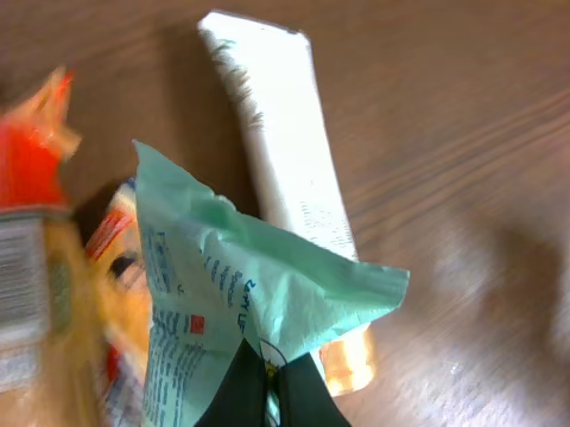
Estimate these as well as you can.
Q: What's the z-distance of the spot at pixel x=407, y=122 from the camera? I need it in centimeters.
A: From the lens, the spot at pixel x=407, y=122 is about 28.3 centimeters away.
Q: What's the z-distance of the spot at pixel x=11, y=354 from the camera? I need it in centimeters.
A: From the lens, the spot at pixel x=11, y=354 is about 13.6 centimeters away.
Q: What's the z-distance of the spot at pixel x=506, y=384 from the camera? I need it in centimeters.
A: From the lens, the spot at pixel x=506, y=384 is about 27.6 centimeters away.
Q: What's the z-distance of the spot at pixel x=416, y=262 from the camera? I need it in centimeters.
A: From the lens, the spot at pixel x=416, y=262 is about 26.8 centimeters away.
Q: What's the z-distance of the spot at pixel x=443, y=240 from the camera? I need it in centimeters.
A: From the lens, the spot at pixel x=443, y=240 is about 27.7 centimeters away.
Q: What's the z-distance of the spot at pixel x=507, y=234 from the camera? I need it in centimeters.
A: From the lens, the spot at pixel x=507, y=234 is about 29.5 centimeters away.
